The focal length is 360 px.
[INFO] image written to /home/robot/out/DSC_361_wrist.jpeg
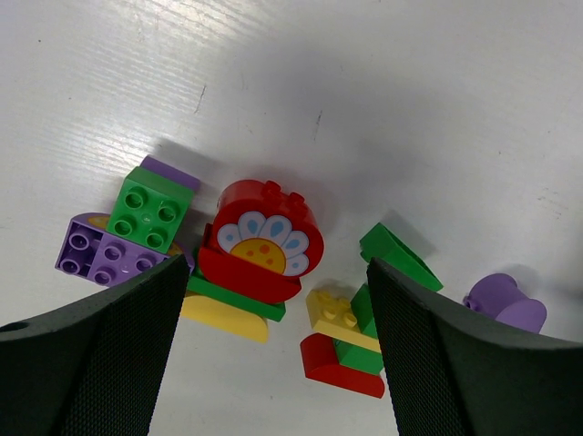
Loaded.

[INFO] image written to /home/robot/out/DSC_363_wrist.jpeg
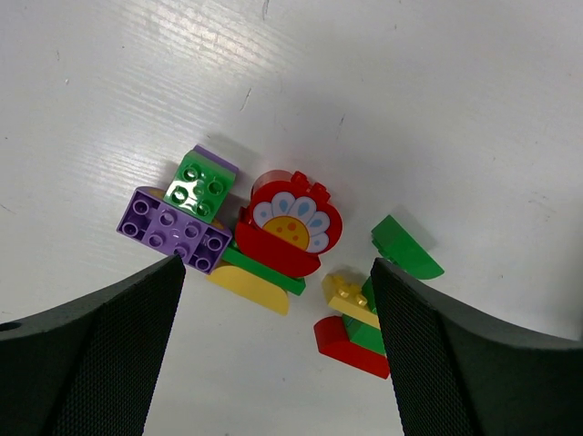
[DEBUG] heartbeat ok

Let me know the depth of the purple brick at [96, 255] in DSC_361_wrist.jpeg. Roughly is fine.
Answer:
Close to 7 inches.
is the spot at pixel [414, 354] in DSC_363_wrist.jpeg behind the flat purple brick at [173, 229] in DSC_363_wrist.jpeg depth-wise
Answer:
nope
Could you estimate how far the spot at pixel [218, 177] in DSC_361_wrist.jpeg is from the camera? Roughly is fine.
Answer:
It's roughly 8 inches from the lens.
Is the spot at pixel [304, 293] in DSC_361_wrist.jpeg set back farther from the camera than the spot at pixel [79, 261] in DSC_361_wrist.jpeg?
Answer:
yep
